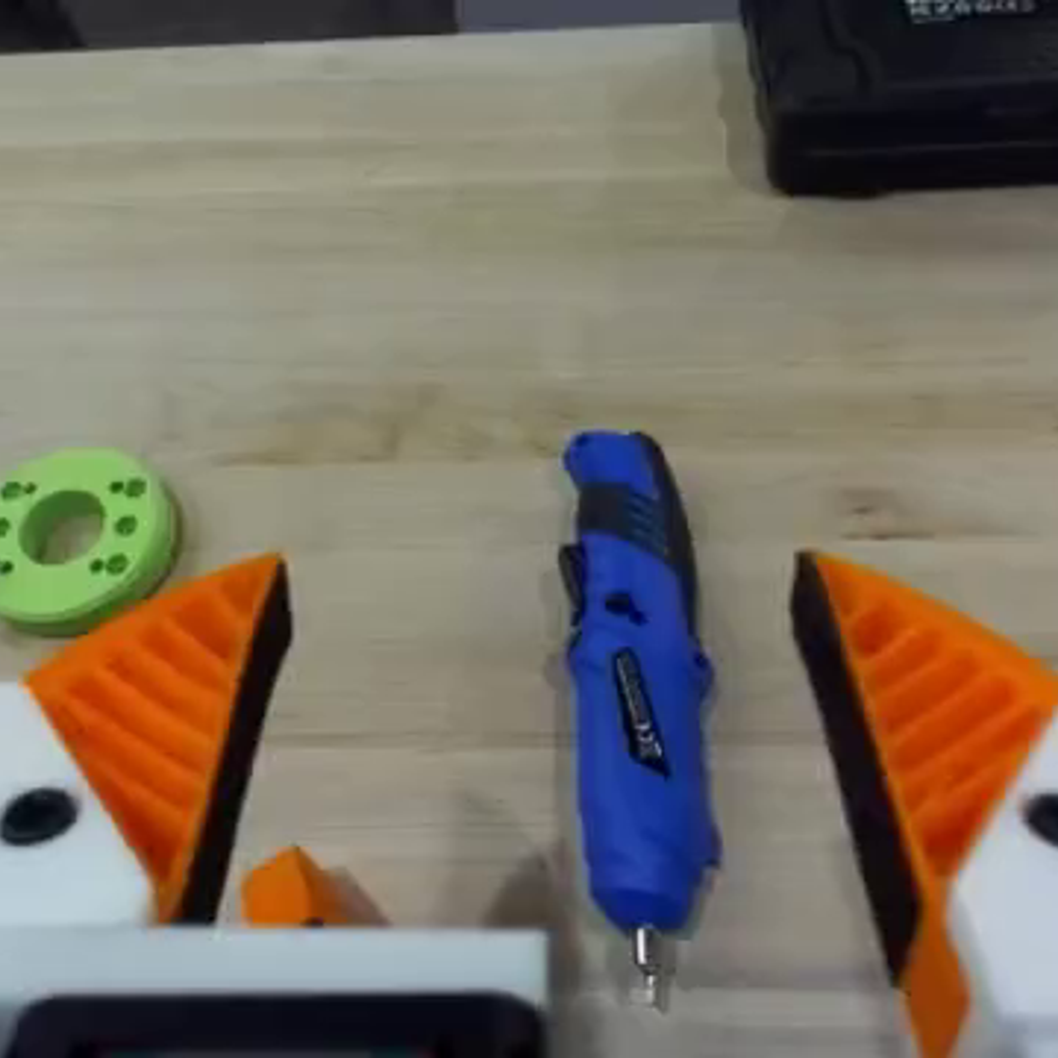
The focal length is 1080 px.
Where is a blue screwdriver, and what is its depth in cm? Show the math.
Pixel: (639, 659)
Opposite edges: (621, 433), (666, 1001)
Size in pixels = √((666 − 621)² + (1001 − 433)²) = 570 px
True size ≈ 22.2 cm
Distance from the camera = focal length × true size ÷ size in pixels = 1080 × 22.2 ÷ 570 = 42.1 cm
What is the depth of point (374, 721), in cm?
43.9
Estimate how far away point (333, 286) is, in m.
0.560
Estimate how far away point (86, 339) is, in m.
0.553
